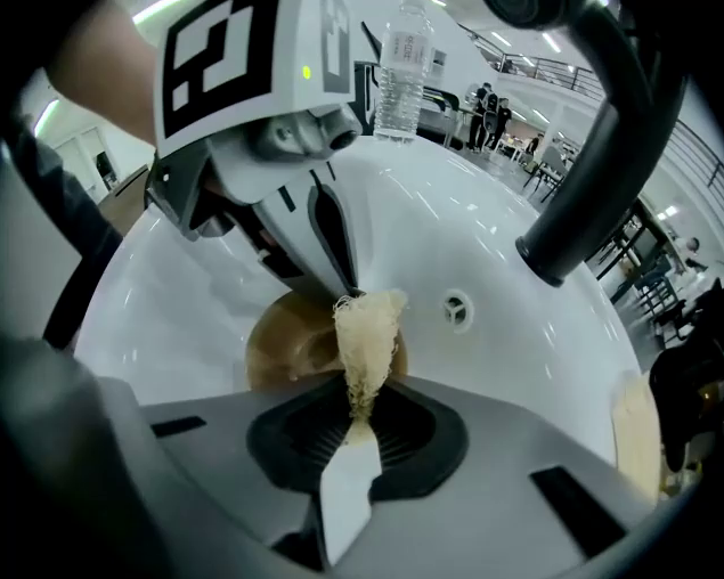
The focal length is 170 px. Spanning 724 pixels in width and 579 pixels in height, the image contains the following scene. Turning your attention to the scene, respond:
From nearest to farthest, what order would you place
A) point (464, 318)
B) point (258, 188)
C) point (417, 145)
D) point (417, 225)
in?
point (258, 188)
point (464, 318)
point (417, 225)
point (417, 145)

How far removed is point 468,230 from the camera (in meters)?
0.110

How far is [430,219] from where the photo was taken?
12.9 centimetres

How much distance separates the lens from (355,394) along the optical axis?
87 mm

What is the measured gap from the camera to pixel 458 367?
0.289 ft

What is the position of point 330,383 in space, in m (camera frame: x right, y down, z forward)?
(-0.017, 0.050, 0.084)

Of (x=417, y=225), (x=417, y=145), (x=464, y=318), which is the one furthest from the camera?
(x=417, y=145)

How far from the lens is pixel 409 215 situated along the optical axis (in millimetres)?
141

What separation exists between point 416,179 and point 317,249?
132 millimetres

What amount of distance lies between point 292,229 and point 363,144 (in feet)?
0.738

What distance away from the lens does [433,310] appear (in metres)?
0.109

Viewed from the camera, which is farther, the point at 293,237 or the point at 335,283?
the point at 335,283

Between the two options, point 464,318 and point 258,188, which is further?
point 464,318

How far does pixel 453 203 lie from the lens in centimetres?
12.9

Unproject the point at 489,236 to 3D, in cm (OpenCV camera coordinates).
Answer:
(9.1, -3.8, 10.3)

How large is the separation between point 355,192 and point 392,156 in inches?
2.98

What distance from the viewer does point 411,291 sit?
126 mm

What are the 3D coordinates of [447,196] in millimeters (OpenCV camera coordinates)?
(77, -84, 134)

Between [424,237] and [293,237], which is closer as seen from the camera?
[293,237]

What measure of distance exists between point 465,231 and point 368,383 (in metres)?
0.120

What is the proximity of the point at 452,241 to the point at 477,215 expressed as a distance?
37 mm

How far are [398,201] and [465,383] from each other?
0.157 m

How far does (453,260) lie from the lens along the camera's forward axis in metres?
0.110
